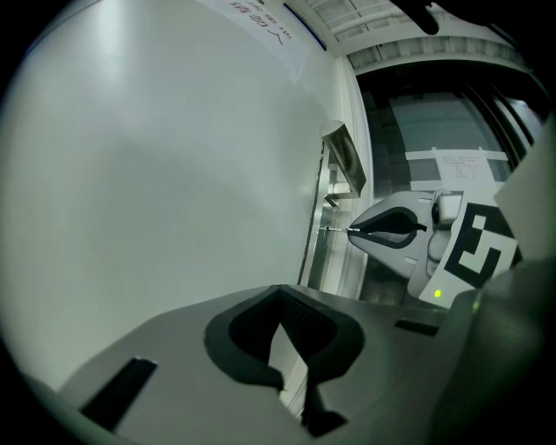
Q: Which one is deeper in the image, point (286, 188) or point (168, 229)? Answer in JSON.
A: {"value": "point (286, 188)"}
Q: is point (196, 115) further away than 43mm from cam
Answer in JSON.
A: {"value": true}
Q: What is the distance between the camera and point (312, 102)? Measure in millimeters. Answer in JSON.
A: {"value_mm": 193}
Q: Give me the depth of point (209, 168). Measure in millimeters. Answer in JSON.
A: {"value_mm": 90}
